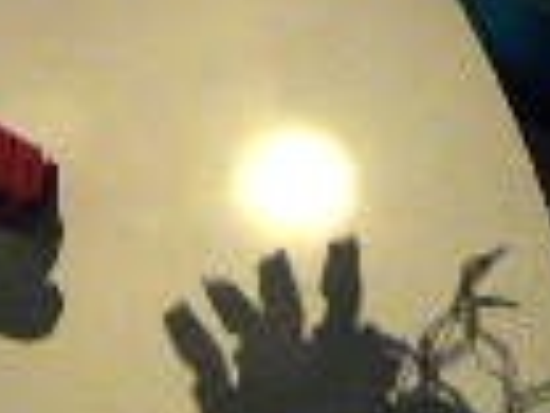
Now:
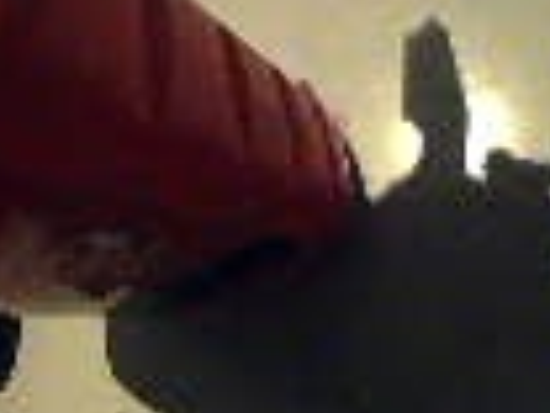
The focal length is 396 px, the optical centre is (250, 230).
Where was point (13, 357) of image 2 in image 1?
out of view
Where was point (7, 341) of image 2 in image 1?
out of view
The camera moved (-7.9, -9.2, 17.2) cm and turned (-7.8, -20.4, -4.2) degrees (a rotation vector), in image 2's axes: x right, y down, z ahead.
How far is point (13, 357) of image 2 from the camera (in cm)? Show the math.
In image 1: out of view, so can't triangulate
Depth by eye ≈ 19.9 cm
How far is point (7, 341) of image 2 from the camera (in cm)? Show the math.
In image 1: out of view, so can't triangulate
Depth by eye ≈ 20.0 cm
